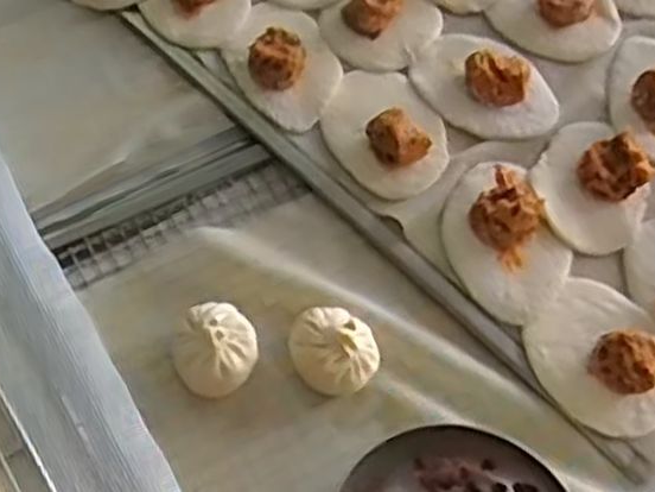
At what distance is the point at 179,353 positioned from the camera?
0.580m

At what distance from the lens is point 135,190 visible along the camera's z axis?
2.175 feet

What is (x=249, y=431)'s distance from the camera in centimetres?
58.8

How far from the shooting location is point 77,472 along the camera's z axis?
1.615 feet

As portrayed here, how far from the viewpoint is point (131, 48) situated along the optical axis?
71.5 cm

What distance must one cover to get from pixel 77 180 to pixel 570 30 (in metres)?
0.400

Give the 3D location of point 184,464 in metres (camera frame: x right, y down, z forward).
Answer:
(-0.088, 0.134, 0.575)

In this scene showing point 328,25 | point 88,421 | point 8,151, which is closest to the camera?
point 88,421

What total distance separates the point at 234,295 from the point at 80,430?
158mm

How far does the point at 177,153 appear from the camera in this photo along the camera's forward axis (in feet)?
2.227

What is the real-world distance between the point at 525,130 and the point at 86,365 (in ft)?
1.195

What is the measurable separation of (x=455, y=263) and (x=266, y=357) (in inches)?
5.73

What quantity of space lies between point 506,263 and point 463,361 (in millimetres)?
78

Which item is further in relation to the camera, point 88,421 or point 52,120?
point 52,120

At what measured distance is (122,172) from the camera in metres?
0.668

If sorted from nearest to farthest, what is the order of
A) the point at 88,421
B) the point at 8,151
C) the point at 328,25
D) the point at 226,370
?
the point at 88,421
the point at 226,370
the point at 8,151
the point at 328,25

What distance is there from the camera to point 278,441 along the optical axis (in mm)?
588

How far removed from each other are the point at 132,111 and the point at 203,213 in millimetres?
102

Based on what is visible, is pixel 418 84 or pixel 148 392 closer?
pixel 148 392

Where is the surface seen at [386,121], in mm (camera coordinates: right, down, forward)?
(41, -87, 658)

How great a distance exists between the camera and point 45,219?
2.095 ft

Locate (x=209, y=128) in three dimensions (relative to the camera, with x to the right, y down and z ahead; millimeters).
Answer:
(-87, -87, 690)

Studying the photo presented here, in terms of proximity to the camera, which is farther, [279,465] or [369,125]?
[369,125]
